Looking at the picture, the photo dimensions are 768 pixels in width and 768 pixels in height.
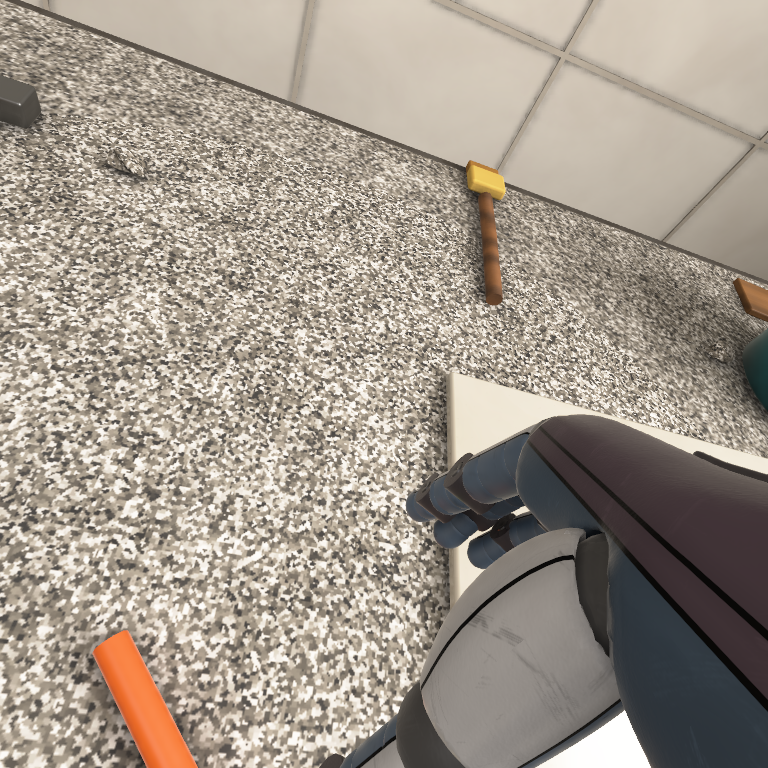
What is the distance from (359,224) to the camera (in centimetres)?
60.7

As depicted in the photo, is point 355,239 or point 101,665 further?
point 355,239

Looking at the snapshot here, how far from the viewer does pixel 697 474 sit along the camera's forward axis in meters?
0.070

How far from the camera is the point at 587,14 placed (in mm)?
1134

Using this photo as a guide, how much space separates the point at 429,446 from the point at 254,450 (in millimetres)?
156

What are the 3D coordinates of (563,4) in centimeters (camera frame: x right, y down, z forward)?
(40.4, -85.5, 112.9)

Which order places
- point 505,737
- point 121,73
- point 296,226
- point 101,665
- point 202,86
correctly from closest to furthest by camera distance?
point 505,737 → point 101,665 → point 296,226 → point 121,73 → point 202,86

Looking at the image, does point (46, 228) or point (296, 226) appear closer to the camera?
point (46, 228)

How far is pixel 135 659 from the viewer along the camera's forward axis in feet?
0.938

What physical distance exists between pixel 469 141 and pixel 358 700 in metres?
1.403

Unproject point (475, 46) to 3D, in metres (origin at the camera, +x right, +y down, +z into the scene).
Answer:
(0.220, -0.813, 1.206)

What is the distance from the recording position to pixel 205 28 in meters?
1.215

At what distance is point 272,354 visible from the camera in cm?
45.7

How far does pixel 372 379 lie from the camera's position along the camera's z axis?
0.479m

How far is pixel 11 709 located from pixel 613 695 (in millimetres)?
336

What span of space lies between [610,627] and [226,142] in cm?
67.5

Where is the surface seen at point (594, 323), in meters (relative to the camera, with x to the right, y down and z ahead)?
(0.274, -0.079, 0.652)

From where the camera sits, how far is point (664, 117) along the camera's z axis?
1305mm

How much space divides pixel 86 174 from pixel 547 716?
602 millimetres

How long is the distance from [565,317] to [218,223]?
1.407ft

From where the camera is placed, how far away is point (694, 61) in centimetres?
120.0

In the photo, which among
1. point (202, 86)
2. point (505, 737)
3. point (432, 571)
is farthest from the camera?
point (202, 86)

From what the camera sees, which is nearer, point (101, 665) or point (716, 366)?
point (101, 665)
